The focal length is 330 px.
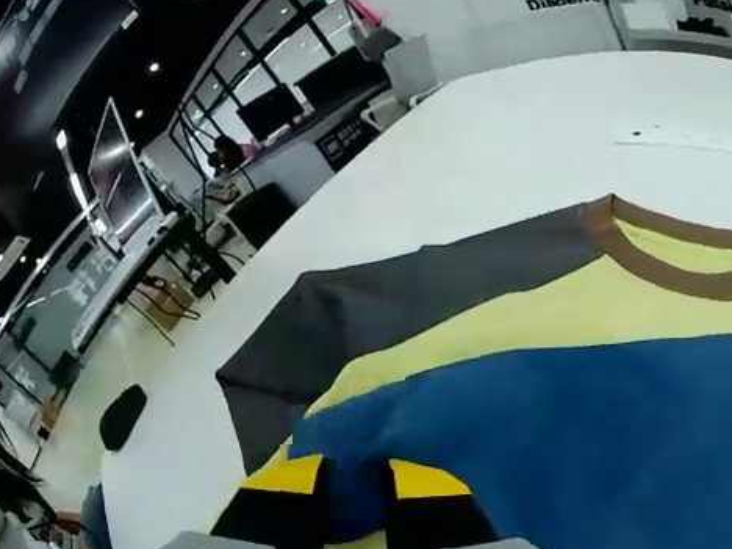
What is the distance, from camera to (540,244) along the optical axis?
0.627 feet

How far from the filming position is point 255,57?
356.3 centimetres

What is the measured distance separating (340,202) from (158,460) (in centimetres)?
38.2

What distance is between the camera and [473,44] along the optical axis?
0.78 m

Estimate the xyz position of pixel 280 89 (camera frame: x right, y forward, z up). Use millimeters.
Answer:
(-722, 2536, 1658)

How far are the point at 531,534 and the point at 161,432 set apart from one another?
324 millimetres

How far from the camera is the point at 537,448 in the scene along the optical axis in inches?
4.08

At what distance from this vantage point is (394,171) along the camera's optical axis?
0.43 meters

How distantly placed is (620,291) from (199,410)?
12.85 inches

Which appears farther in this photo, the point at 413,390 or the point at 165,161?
the point at 165,161

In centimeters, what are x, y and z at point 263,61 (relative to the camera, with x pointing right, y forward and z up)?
(-129.1, 357.3, 286.8)

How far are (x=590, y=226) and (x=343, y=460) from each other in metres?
0.19

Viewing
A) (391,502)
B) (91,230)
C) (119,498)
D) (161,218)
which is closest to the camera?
(391,502)

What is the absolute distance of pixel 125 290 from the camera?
0.40 metres

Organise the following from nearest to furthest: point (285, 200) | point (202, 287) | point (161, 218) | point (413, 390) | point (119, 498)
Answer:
point (413, 390) < point (119, 498) < point (161, 218) < point (285, 200) < point (202, 287)

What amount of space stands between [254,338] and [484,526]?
0.26m

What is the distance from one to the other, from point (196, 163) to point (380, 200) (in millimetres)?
5987

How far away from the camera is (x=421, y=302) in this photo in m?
0.21

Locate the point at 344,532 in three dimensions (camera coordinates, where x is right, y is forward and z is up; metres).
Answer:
(-0.007, 0.106, -0.106)

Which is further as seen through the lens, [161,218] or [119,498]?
[161,218]

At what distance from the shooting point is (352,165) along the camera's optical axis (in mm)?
575

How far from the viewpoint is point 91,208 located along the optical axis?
163.81 inches

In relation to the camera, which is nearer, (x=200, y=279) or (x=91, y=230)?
(x=200, y=279)
